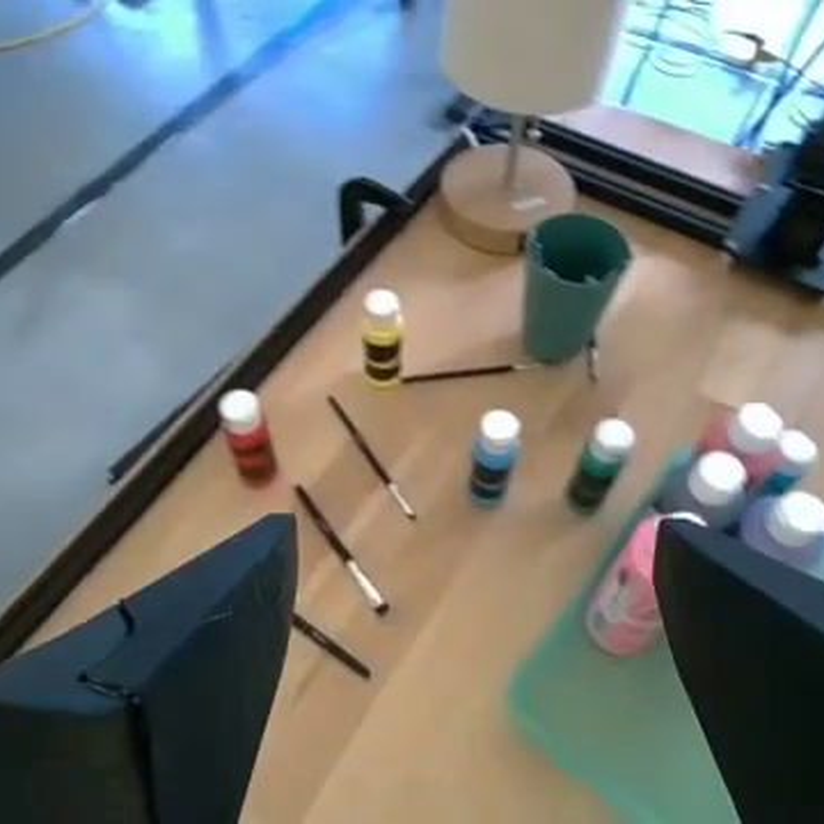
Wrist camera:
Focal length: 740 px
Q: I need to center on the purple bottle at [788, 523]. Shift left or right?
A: Right!
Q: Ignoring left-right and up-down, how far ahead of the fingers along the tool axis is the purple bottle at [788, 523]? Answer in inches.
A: 11.3 inches or so.
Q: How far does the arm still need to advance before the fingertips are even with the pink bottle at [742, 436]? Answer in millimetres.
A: About 339 millimetres along the axis.
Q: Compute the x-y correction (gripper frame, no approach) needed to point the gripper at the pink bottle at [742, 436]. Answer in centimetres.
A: The in-plane displacement from the gripper axis to the pink bottle at [742, 436] amounts to 20.2 centimetres to the right and 11.3 centimetres down.
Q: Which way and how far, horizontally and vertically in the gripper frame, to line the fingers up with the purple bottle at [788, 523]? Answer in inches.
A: The sideways and vertical offset from the gripper's axis to the purple bottle at [788, 523] is 8.3 inches to the right and 5.8 inches down.
